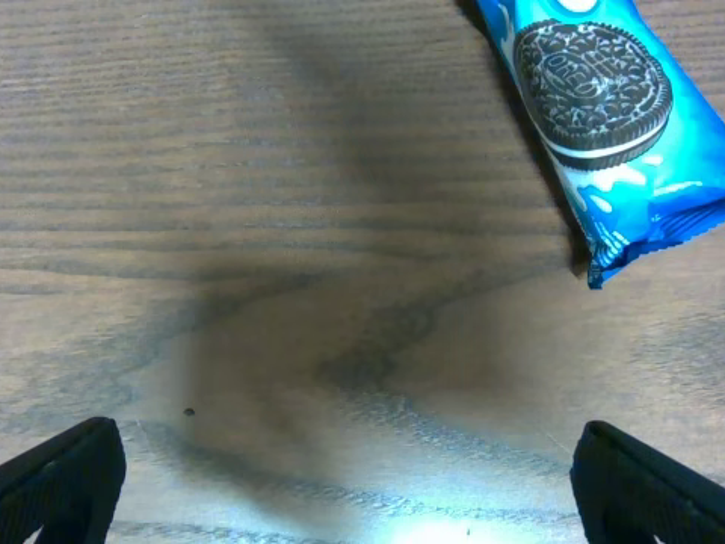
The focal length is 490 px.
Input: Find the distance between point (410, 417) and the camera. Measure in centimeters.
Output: About 15.8 cm from the camera.
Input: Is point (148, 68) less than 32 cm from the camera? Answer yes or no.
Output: yes
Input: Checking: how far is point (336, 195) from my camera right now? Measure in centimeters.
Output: That's 16.8 cm.
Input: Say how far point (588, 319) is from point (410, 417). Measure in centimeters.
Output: Approximately 6.6 cm.
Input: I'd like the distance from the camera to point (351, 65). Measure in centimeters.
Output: Point (351, 65) sits about 17.5 cm away.
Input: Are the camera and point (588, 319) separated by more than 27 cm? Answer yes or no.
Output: no
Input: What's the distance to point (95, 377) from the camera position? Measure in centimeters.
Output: I'd say 16.0 cm.
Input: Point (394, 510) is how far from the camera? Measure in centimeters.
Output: I'd estimate 15.4 cm.
